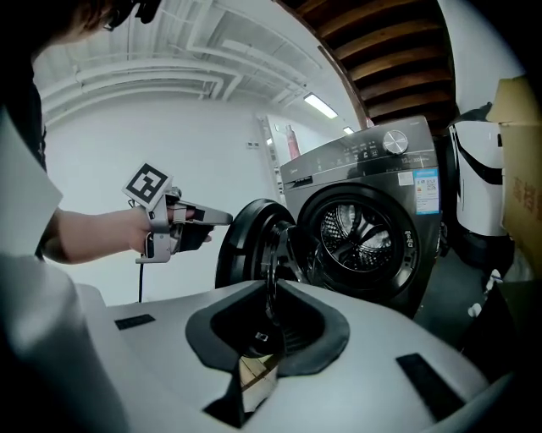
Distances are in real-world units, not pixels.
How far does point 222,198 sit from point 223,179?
roughly 0.22 m

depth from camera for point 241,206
roughly 1.56 m

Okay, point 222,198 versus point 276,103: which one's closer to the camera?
point 222,198

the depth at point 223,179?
roughly 1.40 m

